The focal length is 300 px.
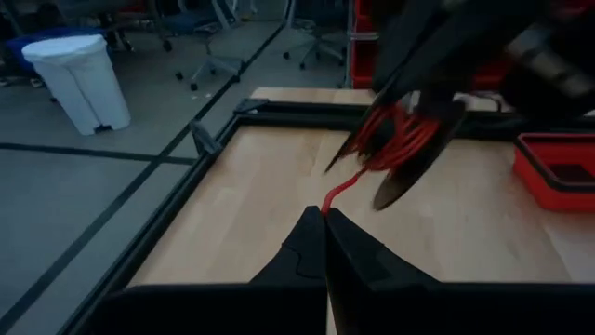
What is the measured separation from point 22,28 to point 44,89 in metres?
0.546

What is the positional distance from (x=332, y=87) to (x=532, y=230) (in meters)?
2.354

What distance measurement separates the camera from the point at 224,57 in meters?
3.235

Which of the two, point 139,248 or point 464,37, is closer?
point 464,37

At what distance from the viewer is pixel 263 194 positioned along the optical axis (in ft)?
1.466

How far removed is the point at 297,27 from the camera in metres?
2.819

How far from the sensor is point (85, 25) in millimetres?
2954

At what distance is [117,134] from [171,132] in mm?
412

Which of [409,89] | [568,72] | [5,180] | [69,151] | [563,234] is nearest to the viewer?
[409,89]

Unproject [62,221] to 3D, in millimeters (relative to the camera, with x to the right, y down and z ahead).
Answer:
(-1203, 259, 1511)

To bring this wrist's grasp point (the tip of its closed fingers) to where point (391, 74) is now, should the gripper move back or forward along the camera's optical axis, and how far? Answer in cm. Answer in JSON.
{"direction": "forward", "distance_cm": 2.2}

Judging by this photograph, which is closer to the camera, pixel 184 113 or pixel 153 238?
pixel 153 238

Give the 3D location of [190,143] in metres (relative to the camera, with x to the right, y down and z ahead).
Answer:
(-0.733, -0.177, 2.015)

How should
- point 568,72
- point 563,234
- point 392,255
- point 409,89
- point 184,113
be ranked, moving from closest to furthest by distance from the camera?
point 392,255 < point 409,89 < point 568,72 < point 563,234 < point 184,113

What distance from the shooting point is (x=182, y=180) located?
1.483 ft

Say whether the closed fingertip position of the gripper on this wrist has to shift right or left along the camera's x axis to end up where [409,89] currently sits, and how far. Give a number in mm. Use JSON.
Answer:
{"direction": "right", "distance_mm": 39}

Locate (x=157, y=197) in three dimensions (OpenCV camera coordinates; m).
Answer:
(-0.761, 0.148, 1.607)

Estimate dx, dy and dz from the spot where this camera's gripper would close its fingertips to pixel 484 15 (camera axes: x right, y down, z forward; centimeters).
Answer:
(7.7, -9.1, 3.0)

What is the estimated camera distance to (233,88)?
269.1cm

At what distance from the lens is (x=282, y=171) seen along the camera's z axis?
0.486 m

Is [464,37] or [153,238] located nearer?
[464,37]

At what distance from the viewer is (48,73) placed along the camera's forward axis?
6.183ft

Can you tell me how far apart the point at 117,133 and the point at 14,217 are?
83.1cm

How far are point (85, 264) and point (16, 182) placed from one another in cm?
97.9

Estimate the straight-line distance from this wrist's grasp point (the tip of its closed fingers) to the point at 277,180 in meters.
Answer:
0.361

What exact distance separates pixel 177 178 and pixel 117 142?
70.3 centimetres

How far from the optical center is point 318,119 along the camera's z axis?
22.83 inches
